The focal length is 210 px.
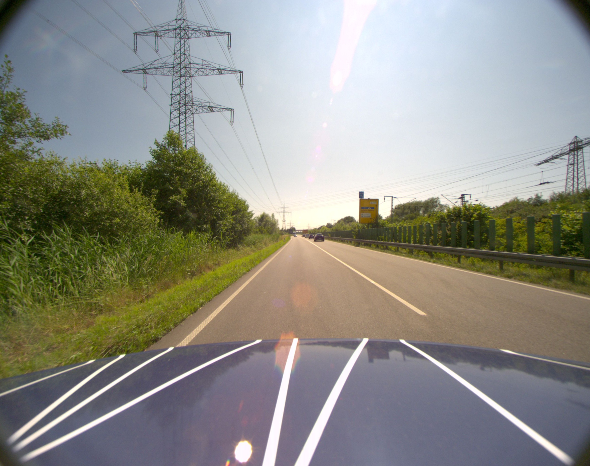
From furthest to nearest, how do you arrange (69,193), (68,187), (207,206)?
(207,206)
(68,187)
(69,193)

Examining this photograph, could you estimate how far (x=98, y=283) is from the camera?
17.0 feet

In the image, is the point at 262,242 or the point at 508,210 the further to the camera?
the point at 508,210

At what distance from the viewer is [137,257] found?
6.60 m

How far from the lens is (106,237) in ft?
26.1

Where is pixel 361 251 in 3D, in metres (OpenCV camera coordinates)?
(5.45, 1.39, 17.34)

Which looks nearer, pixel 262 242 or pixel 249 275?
pixel 249 275

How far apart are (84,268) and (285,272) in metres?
6.17

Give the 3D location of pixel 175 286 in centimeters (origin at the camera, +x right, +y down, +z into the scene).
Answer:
(-404, 171, 695)

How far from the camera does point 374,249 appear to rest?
61.5ft

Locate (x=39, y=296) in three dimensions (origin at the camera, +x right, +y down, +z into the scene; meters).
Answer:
(-5.48, 1.31, 4.43)

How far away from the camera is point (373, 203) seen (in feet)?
86.8

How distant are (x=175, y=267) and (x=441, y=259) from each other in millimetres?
12691

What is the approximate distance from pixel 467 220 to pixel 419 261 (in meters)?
5.14

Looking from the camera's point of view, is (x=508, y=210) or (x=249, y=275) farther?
(x=508, y=210)

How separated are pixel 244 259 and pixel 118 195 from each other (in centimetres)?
785

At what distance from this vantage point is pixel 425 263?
10.4m

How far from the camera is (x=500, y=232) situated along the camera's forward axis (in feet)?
37.0

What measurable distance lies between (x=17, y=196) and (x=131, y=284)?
10.7 ft

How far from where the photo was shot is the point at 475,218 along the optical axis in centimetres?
1258

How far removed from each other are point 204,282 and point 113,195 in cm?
441

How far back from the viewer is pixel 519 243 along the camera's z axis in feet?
32.8

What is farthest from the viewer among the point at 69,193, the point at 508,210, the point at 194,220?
the point at 508,210
